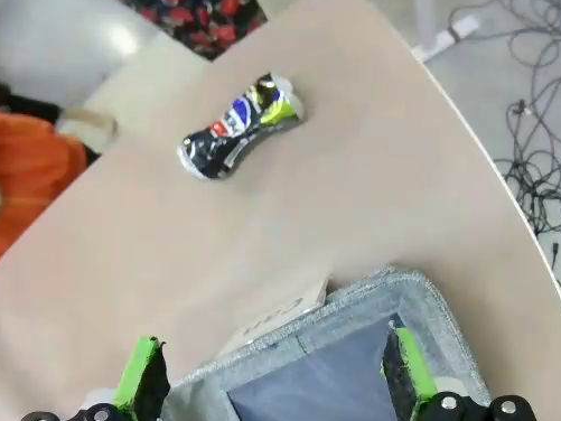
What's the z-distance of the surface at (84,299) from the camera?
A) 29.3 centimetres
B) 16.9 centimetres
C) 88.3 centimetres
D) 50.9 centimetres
D)

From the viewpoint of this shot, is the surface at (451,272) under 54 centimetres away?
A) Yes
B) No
A)

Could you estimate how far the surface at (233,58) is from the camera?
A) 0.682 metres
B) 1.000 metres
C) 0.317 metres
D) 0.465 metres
D)

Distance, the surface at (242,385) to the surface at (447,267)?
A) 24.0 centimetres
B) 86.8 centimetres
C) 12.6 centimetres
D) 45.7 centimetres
A)

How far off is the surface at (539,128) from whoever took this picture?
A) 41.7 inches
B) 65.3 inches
A)

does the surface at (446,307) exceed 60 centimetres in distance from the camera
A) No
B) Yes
A)

